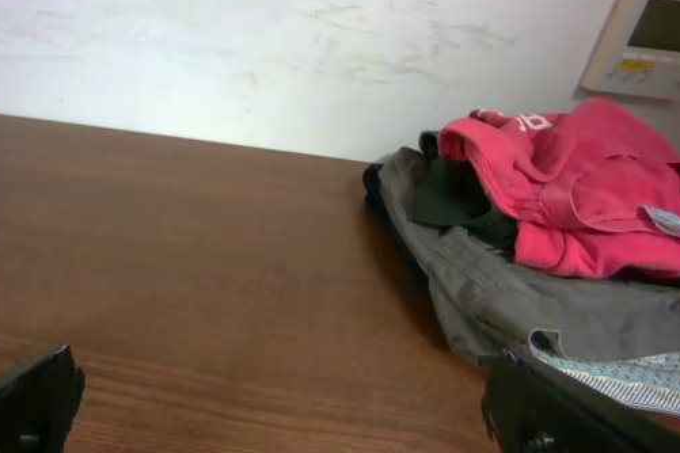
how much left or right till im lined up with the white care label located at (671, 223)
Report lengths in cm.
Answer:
Best guess: 28.1 cm right.
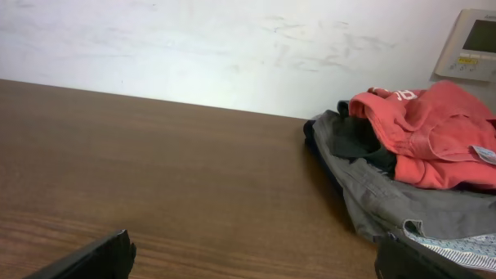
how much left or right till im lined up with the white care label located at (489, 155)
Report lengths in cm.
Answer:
Best guess: 28.1 cm right.
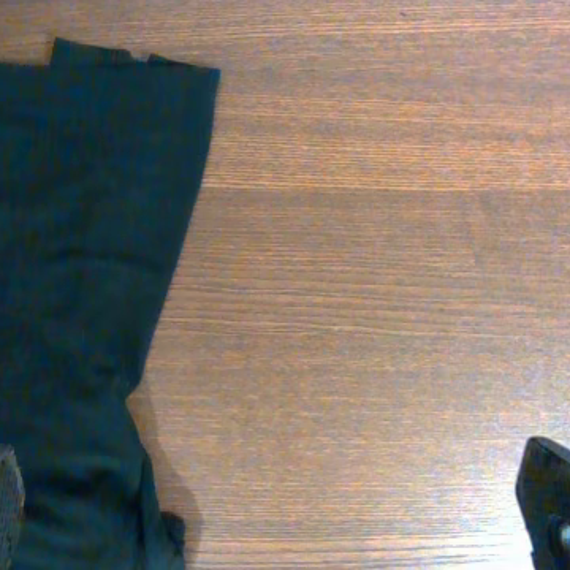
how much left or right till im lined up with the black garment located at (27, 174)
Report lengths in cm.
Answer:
Best guess: 17.8 cm left.
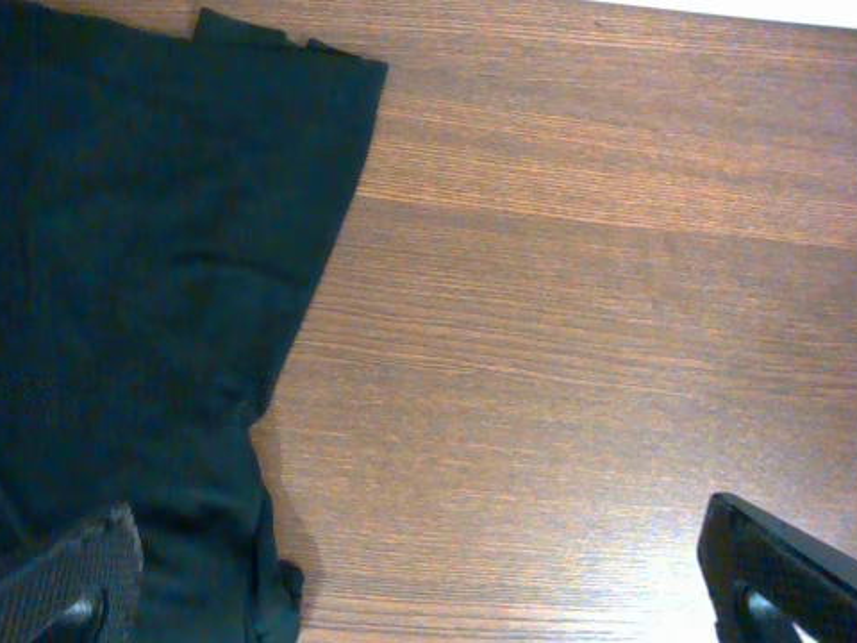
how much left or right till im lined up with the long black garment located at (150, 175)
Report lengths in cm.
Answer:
Best guess: 17.1 cm left.
